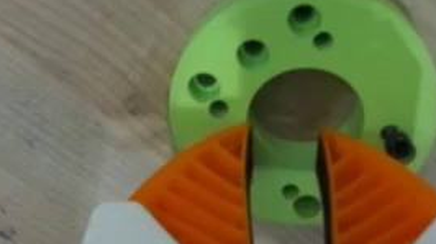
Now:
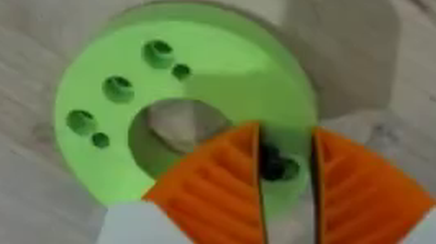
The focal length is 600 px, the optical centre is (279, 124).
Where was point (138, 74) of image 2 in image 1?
[278, 39]
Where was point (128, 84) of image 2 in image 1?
[262, 50]
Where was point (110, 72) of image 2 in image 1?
[249, 35]
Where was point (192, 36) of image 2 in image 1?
[342, 4]
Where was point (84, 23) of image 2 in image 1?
out of view
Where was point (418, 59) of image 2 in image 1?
out of view
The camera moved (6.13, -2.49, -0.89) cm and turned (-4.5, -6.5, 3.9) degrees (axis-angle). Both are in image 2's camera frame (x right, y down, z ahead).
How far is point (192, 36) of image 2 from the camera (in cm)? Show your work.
Same point in image 1: (342, 4)
Lens distortion: small
With the camera's turn undone = (342, 4) rotated by (4.5, 6.5, -3.9) degrees = (404, -55)
Shift in x = 404 − 192 = 212 px
Pixels from centre = 404 − 279 = 125 px
Depth = (focal length × move right − pixels from centre × move ahead) / shift = (600 × 6.13 − 125 × (-0.89)) / 212 = (3678 − (-111.25)) / 212 = 3789.25 / 212 = 17.9 cm
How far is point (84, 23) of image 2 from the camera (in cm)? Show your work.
Same point in image 1: out of view, so can't triangulate
Depth by eye ≈ 19.9 cm
